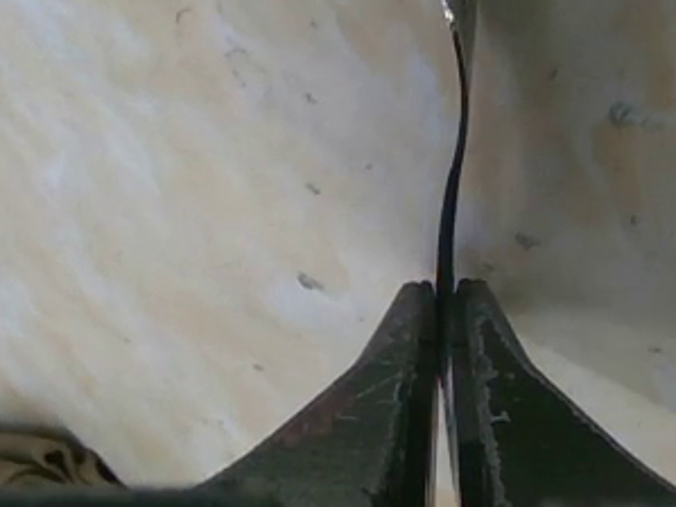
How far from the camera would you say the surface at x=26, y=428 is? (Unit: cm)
Approx. 38.8 centimeters
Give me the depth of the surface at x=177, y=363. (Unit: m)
Approx. 0.249 meters
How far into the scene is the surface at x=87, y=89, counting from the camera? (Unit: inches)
Approx. 7.5 inches
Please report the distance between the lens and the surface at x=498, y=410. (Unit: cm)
Approx. 9.4 centimeters
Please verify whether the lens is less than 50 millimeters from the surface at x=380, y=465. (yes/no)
No
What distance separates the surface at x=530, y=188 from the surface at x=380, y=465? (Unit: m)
Approx. 0.057 meters
